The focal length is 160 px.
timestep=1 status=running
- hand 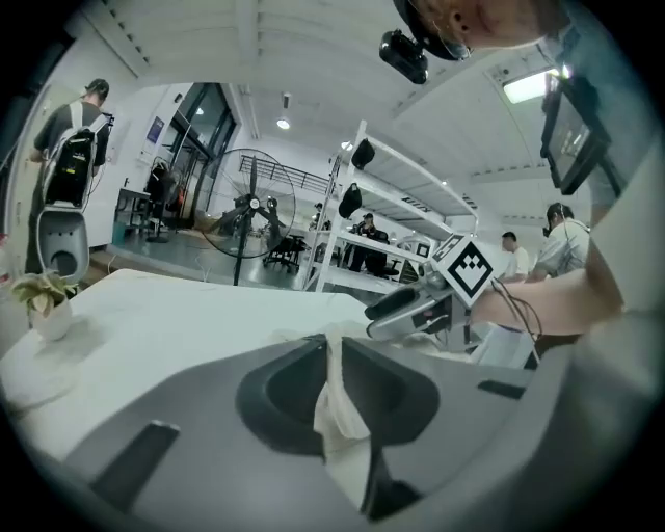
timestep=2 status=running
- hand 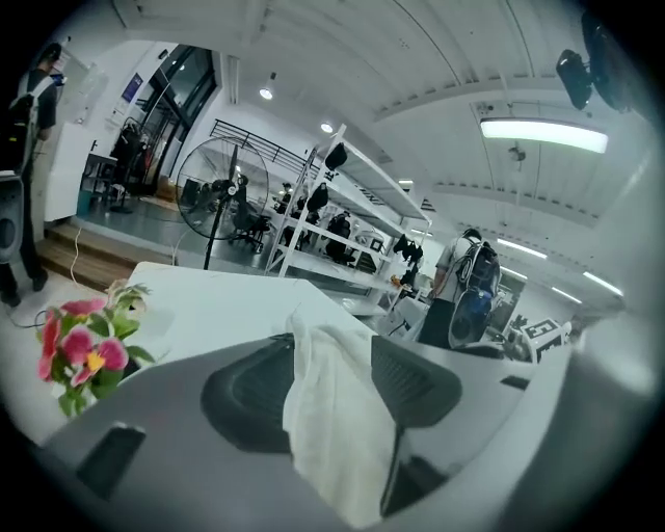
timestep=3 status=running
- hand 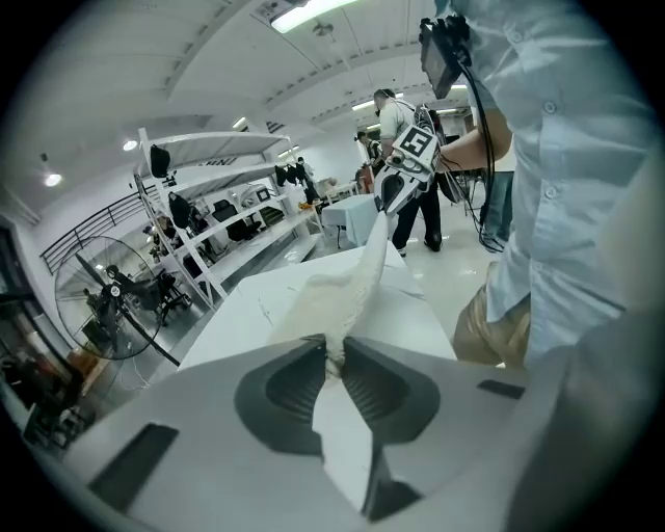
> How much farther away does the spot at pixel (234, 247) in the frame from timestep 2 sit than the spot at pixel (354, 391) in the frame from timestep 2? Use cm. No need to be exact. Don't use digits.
one hundred ninety-four centimetres
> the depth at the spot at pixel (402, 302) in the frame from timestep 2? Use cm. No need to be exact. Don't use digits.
one hundred ninety-five centimetres
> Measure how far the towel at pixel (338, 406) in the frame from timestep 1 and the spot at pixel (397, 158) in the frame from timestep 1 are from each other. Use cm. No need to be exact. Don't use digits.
one hundred sixty-three centimetres
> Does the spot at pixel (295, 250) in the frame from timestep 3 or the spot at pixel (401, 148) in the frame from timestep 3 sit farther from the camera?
the spot at pixel (295, 250) in the frame from timestep 3
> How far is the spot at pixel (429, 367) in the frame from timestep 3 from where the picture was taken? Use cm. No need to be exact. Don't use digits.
six centimetres
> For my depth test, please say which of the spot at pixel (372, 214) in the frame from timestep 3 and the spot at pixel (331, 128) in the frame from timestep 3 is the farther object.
the spot at pixel (331, 128) in the frame from timestep 3
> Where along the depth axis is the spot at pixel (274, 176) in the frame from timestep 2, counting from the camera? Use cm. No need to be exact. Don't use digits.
five hundred ninety-six centimetres
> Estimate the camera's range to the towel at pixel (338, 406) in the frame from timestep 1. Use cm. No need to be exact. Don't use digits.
fourteen centimetres
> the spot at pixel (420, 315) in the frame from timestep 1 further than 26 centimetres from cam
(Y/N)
N
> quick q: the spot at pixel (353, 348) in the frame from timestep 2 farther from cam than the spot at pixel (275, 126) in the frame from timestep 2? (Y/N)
N
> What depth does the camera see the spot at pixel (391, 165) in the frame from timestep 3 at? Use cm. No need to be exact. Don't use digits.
thirty centimetres
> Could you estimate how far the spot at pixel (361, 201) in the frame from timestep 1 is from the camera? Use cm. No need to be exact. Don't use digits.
one hundred nine centimetres
